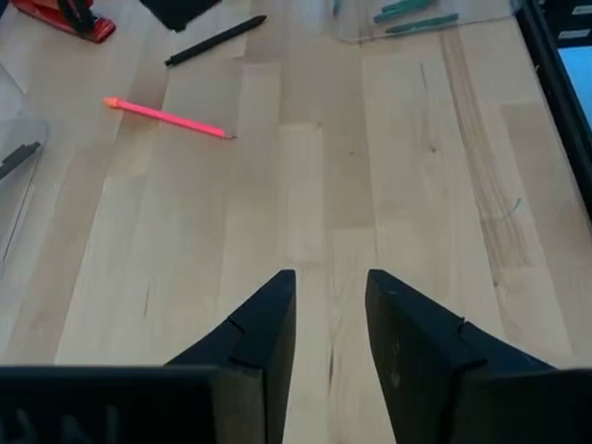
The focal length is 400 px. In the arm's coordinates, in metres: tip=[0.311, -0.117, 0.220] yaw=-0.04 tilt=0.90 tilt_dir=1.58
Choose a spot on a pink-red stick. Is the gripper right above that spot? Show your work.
Pink-red stick: pixel (169, 117)
Spot straight below the gripper: (330, 406)
Gap right in the picture ≈ -0.170 m
Gap up in the picture ≈ 0.303 m
Picture right, in the arm's axes = (cos(yaw), sin(yaw)) = (cos(-0.04), sin(-0.04)) = (0.999, -0.040)
Picture up, in the arm's axes = (-sin(yaw), cos(yaw)) = (0.040, 0.999)
Move = gap right × picture right + gap up × picture up = -0.170 × (0.999, -0.040) + 0.303 × (0.040, 0.999) = (-0.158, 0.309) m
New position = tip + move = (0.311, -0.117) + (-0.158, 0.309) = (0.153, 0.192) m
Distance to move = √((-0.158)² + 0.309²) = 0.347 m
Lined up (within 0.02 m)? 0.347 ≥ 0.02, so no
